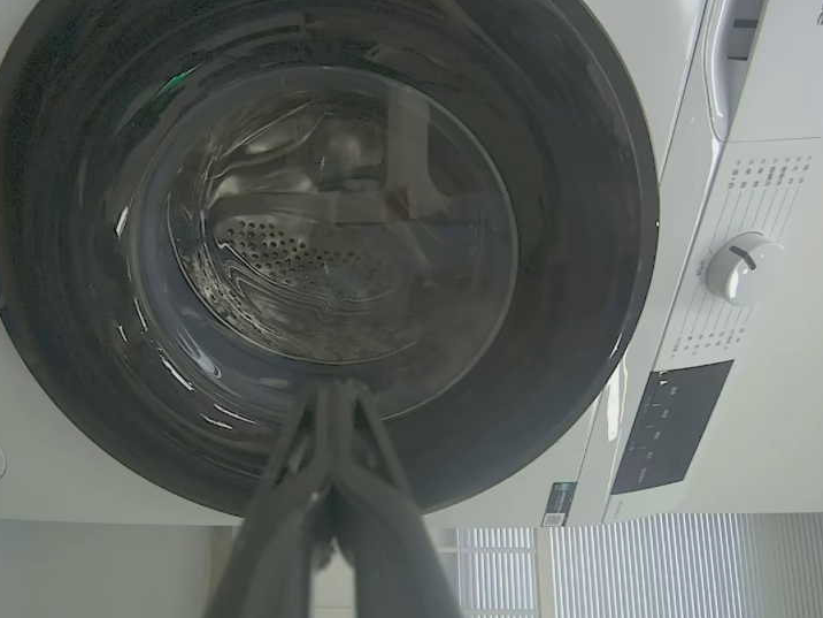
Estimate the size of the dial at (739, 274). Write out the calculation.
Physical size ≈ 5.7 cm
Endpoints: (725, 299), (763, 236)
Size in pixels = √((763 − 725)² + (299 − 236)²) = 74 px
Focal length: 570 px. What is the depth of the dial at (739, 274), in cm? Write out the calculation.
Distance from the camera = focal length × physical size / size in pixels = 570 × 5.7 / 74 = 43.9 cm
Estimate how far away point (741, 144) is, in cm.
40.6
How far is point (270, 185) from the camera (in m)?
0.456
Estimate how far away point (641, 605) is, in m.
1.698
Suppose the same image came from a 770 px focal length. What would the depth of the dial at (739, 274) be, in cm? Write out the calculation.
Distance from the camera = focal length × physical size / size in pixels = 770 × 5.7 / 74 = 59.3 cm
